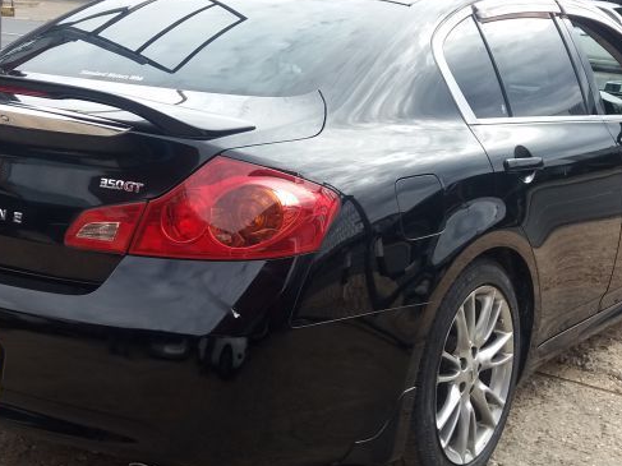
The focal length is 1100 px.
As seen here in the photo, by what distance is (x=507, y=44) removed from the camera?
3.76 meters

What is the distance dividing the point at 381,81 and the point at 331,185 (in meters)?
0.57

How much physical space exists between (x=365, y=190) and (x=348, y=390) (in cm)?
51

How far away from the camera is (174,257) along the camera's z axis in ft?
8.44

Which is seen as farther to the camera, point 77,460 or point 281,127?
point 77,460

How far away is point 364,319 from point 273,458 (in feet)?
1.34

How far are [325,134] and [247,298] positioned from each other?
0.57m

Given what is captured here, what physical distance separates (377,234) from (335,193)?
0.54ft

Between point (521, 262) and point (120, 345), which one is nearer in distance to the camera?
point (120, 345)

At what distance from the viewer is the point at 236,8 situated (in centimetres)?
362

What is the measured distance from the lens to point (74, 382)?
2.62 m

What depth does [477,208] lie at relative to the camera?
3145mm

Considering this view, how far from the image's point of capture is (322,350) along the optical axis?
8.77 ft

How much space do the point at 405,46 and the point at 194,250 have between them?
3.62 feet

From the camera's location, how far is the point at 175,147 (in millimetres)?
2630

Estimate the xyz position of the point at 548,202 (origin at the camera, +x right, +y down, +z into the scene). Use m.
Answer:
(0.77, -0.10, 3.53)

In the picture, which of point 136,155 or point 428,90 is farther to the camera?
point 428,90

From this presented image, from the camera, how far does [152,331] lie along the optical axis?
2.53 metres

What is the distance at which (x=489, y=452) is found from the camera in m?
3.41

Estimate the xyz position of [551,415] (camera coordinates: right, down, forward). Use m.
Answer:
(0.87, 0.66, 3.93)

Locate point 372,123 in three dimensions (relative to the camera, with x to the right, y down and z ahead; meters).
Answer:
(0.17, -0.31, 3.05)
